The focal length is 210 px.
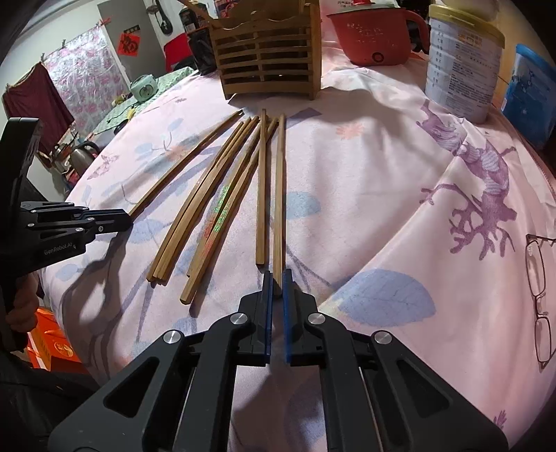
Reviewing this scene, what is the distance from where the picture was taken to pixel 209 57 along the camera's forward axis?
420 mm

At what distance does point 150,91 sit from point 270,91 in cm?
165.1

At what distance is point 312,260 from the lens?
13.2cm

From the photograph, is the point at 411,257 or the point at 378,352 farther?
the point at 411,257

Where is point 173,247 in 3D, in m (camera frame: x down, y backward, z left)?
(0.020, -0.154, 0.083)

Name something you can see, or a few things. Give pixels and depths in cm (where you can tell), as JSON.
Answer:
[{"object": "tall tin", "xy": [462, 66]}, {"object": "red pot", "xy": [371, 35]}, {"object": "holder", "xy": [267, 58], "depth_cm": 22.2}, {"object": "blue tub", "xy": [528, 93]}]

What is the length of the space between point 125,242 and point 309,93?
28.0 cm

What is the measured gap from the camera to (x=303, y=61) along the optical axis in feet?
0.690

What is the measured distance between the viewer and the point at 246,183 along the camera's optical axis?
0.182 metres

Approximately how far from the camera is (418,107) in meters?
0.218

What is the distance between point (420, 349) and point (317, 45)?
1.083 feet

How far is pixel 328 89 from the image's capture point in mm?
266

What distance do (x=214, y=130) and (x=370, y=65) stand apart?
0.339 metres

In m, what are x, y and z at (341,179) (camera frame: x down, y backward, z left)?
(-0.035, -0.166, -0.050)

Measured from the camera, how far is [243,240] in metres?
0.150

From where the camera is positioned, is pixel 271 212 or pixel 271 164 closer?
pixel 271 212

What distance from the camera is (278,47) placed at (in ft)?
0.669

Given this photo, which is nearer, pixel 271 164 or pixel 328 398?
pixel 328 398
